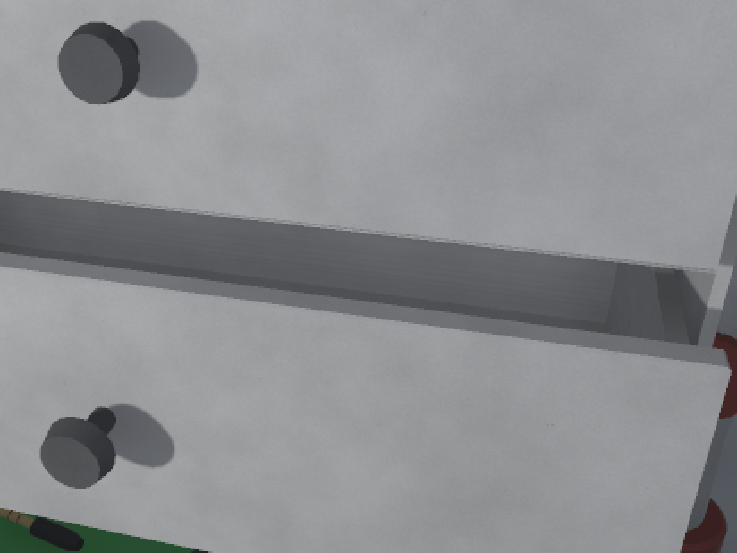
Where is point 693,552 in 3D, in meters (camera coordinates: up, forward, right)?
(-0.213, 0.701, 0.250)

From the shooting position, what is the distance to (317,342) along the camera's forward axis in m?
0.30

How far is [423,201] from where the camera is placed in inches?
12.57

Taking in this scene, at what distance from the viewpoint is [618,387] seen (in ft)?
0.93

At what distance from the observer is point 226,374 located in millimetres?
313

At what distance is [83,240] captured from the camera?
22.81 inches

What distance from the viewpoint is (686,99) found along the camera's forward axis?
0.29 m

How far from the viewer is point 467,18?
28.7 centimetres

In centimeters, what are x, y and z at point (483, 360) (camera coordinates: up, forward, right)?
(-2.7, 28.9, 3.7)

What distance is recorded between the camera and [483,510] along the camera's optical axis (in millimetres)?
317

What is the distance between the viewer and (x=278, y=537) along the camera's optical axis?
1.132ft
